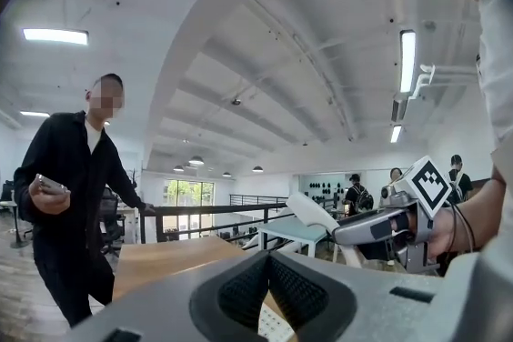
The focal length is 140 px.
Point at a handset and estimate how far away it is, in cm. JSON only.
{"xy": [314, 211], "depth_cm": 19.7}
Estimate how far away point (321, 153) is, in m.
5.33
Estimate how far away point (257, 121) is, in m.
4.28
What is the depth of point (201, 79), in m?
2.51
